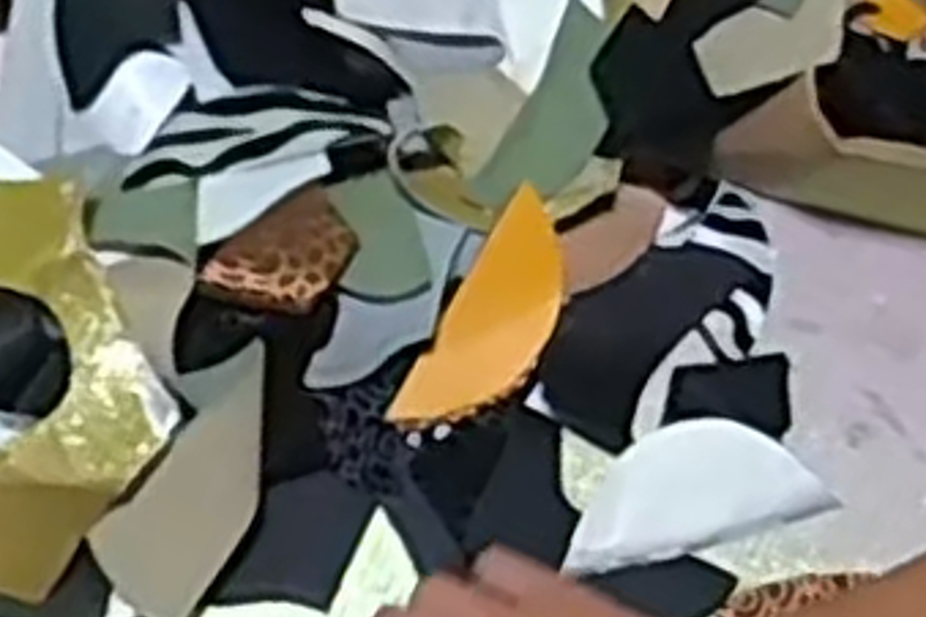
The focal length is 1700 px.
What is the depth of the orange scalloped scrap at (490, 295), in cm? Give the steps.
Endpoints: (536, 193), (399, 429)
True size ≈ 11.0 cm
Apparent size = sqrt((536 - 399)^2 + (429 - 193)^2) = 273 px
Depth = focal length * true size / apparent size = 1700 * 11.0 / 273 = 68.5 cm
